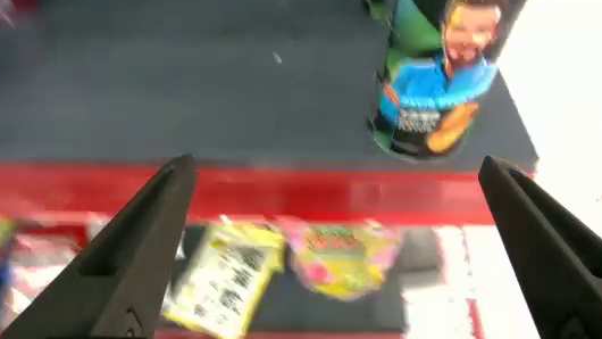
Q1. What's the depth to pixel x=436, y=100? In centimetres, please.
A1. Approx. 19.5 centimetres

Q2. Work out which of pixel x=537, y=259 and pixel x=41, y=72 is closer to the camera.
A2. Pixel x=537, y=259

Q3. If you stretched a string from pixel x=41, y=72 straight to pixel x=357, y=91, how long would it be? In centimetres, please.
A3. Approx. 25.2 centimetres

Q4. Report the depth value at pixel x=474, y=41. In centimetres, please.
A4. Approx. 16.8 centimetres

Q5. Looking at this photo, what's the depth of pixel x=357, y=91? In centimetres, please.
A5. Approx. 27.4 centimetres

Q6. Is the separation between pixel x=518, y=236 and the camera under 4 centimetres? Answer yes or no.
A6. No

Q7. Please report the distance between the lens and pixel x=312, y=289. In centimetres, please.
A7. Approx. 61.4 centimetres

